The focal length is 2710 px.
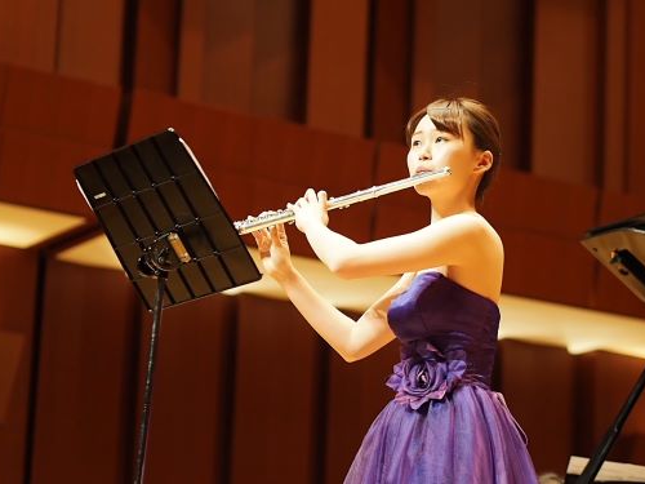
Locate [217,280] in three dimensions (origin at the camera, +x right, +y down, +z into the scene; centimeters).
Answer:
(-22, 8, 564)

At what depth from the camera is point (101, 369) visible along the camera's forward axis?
423 inches

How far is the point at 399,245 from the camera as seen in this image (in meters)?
5.44

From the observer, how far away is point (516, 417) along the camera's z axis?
494 inches

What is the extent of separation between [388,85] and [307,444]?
2119 millimetres

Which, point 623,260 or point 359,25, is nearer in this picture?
point 623,260

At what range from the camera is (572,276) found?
1162 cm

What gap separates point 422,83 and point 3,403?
3.44 metres

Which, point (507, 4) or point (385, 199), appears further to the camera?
point (507, 4)

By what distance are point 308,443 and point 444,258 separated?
6.08 meters

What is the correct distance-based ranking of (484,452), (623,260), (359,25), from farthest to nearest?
(359,25)
(623,260)
(484,452)

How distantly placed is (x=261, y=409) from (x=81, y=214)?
6.12 ft

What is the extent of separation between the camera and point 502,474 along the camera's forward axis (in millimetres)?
5217

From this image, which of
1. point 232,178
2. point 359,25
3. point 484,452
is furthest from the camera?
point 359,25

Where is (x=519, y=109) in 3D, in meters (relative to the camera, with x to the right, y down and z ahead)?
(0.99, -0.67, 13.66)

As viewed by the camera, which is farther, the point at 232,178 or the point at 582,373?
the point at 582,373

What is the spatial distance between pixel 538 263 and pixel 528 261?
2.7 inches

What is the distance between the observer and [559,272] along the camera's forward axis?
37.9 feet

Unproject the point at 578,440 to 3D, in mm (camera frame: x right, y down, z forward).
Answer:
(1215, 943, 12838)

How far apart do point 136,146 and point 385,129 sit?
727cm

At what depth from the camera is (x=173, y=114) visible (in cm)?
1013

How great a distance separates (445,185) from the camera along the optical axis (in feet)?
18.7

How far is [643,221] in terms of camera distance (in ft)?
20.1
